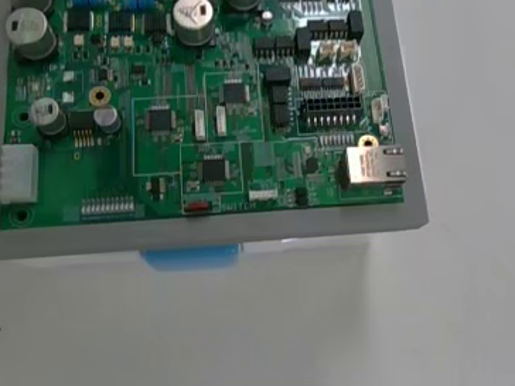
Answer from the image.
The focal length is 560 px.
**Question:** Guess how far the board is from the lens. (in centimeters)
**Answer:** 24.4 cm

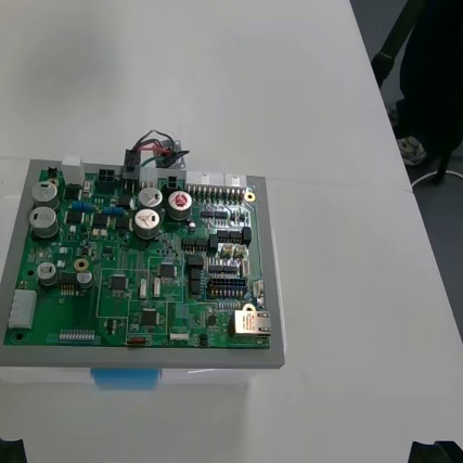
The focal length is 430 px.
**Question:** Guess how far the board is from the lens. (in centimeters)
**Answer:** 29.9 cm

